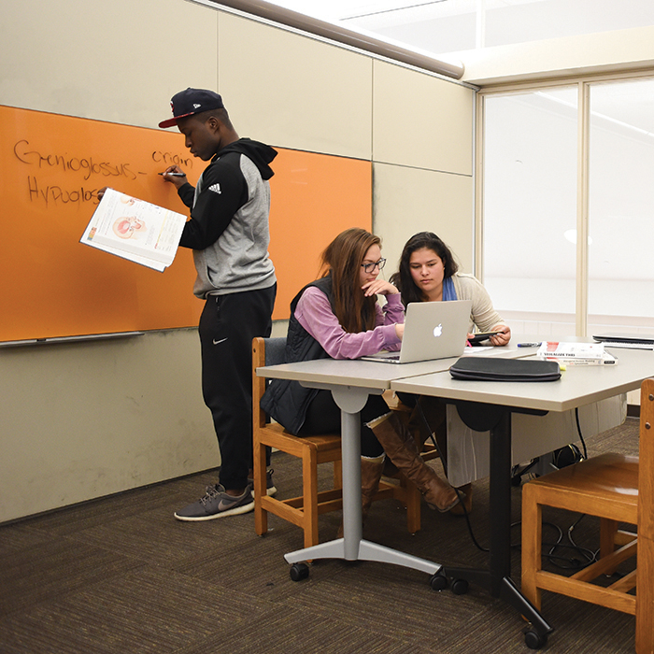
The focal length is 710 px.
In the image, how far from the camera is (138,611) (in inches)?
88.3

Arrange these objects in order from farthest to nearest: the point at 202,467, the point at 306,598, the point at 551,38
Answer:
the point at 551,38
the point at 202,467
the point at 306,598

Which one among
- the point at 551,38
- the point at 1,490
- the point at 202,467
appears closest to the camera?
the point at 1,490

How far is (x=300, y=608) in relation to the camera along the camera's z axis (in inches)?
88.3

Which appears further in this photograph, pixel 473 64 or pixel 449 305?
pixel 473 64

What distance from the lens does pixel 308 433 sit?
2699 millimetres

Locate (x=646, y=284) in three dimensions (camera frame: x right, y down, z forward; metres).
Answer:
(2.40, -0.32, 5.36)

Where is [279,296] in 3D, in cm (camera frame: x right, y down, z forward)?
(-28, -18, 425)

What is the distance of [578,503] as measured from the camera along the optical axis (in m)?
1.99

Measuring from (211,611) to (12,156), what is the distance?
6.67 feet

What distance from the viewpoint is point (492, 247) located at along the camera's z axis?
5.96 meters

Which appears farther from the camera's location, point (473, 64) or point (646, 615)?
point (473, 64)

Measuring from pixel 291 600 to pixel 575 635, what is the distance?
87 cm

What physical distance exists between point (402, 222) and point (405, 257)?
1.83 metres

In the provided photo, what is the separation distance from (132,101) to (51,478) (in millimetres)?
1812

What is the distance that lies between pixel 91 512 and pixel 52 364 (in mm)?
692

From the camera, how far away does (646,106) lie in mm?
5215

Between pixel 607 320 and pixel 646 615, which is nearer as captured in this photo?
pixel 646 615

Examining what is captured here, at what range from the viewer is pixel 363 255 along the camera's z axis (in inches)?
108

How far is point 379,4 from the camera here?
5.27m

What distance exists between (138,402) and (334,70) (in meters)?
2.43

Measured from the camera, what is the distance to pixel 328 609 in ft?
7.32

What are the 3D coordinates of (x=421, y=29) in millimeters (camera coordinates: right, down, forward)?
(728, -2283, 5465)
